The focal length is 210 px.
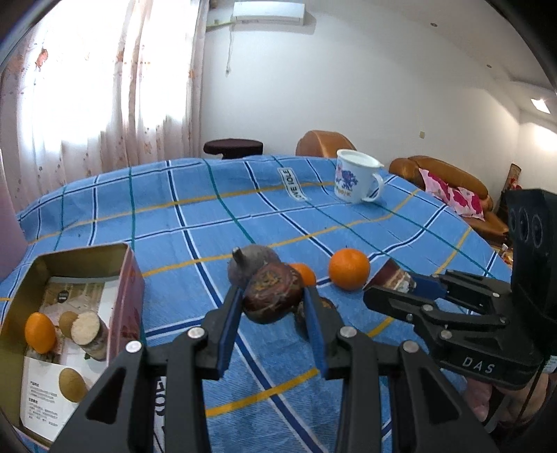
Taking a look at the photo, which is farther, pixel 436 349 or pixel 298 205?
pixel 298 205

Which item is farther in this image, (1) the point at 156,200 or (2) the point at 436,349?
(1) the point at 156,200

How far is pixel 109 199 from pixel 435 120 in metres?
3.329

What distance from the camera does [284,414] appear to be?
0.106 metres

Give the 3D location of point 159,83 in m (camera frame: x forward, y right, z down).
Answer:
(1.221, -0.931, -1.282)

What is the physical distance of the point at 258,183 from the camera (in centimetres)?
40.2

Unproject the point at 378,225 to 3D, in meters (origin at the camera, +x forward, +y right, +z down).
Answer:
(0.352, 0.192, -0.024)

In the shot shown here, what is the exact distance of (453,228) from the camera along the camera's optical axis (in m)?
0.304

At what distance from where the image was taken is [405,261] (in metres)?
0.258

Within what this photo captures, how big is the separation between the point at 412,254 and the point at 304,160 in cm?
31.4

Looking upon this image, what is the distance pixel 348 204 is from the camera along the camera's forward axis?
0.425m

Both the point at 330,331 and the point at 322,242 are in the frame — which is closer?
the point at 330,331

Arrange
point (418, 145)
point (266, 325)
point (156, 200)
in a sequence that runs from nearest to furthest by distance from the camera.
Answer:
point (266, 325) → point (156, 200) → point (418, 145)

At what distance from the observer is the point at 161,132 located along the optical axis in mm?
1474

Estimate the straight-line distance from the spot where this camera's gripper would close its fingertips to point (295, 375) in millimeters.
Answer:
69

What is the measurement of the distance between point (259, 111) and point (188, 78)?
0.907 meters

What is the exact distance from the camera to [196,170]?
0.365 m

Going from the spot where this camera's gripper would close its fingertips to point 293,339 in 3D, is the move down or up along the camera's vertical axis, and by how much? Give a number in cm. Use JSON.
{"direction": "down", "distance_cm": 4.9}

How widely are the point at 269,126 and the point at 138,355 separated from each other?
254.3cm

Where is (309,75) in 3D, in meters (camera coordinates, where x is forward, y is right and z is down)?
(1.864, 0.420, -1.836)

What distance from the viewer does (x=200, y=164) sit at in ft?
1.220

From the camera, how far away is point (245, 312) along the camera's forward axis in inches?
4.52

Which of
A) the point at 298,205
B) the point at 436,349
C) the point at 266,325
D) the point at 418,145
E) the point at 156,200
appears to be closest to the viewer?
the point at 436,349

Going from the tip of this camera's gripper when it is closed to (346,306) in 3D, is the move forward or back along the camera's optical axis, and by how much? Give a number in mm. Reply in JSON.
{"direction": "forward", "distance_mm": 64}

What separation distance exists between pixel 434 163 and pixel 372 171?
2.581 metres

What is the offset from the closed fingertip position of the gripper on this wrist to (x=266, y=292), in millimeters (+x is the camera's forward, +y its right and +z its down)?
(-19, -3, -6)

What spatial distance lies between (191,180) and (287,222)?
0.189 m
